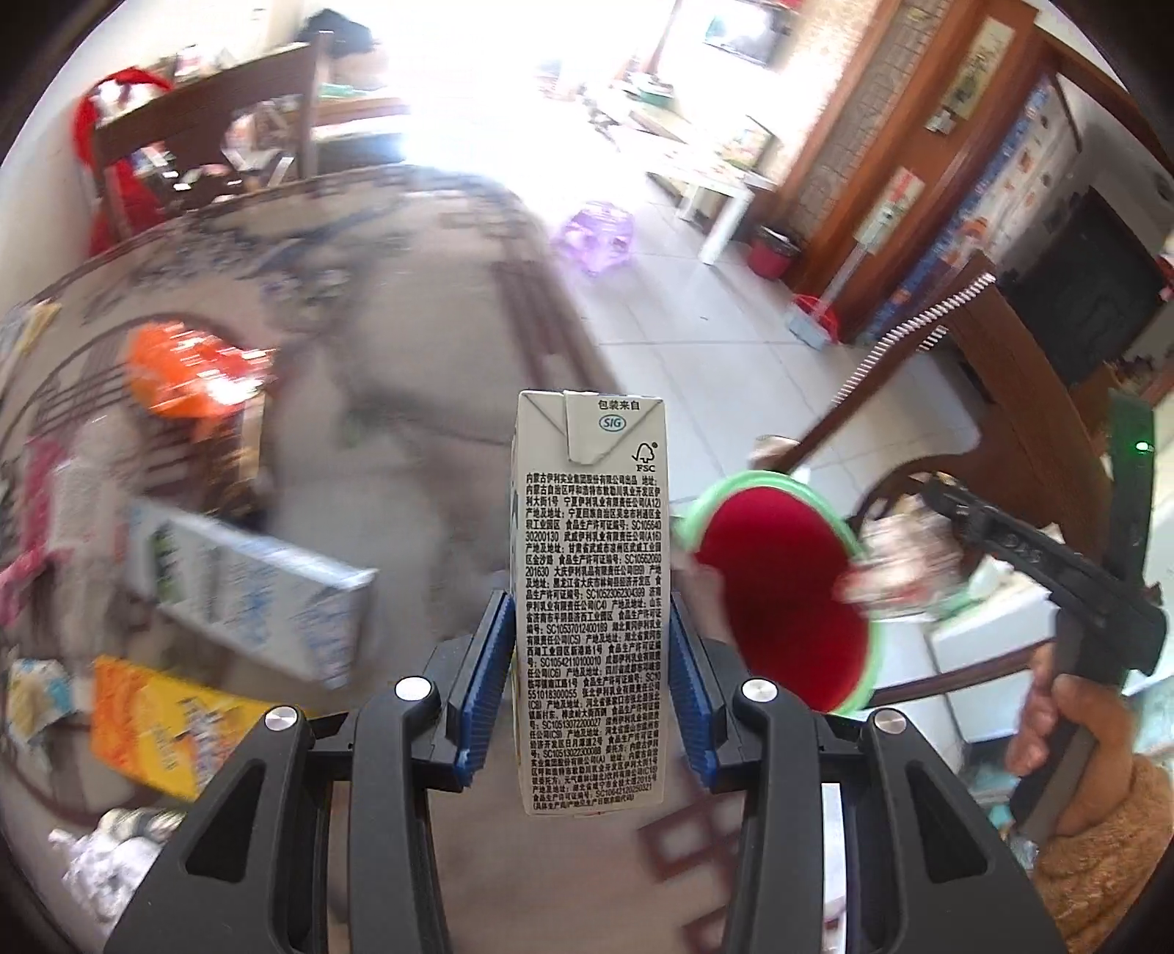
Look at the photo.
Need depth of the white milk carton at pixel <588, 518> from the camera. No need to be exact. 10cm.
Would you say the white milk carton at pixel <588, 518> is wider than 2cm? Yes.
